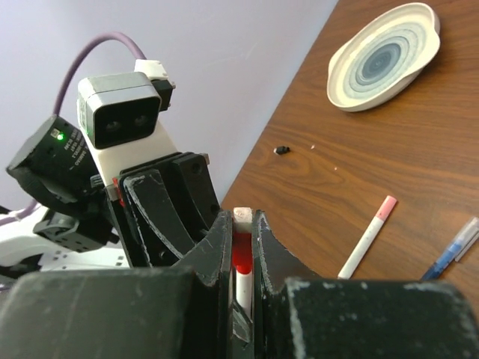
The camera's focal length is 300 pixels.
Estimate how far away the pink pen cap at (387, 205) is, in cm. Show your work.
Physical size ≈ 3.0 cm
Opposite edges: (380, 218), (392, 197)
Apparent size = √((392 - 380)² + (218 - 197)²) = 24 px
Depth = focal length × physical size / apparent size = 300 × 3.0 / 24 = 37.5 cm
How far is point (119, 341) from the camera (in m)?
0.030
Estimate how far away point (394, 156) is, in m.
0.385
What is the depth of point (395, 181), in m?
0.367
